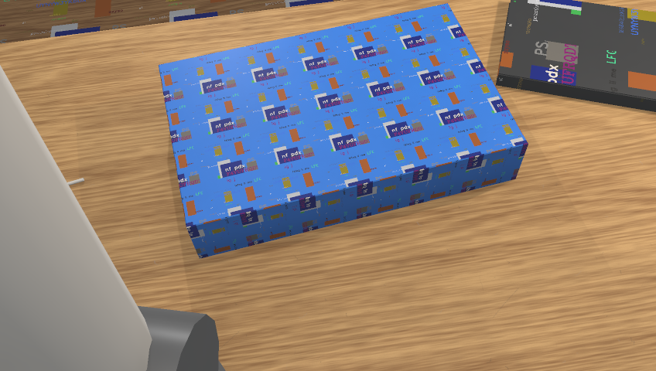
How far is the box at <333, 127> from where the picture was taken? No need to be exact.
~58 cm.
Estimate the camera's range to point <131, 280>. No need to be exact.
~56 cm.
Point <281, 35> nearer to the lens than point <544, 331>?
No.
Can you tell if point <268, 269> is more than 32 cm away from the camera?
Yes.
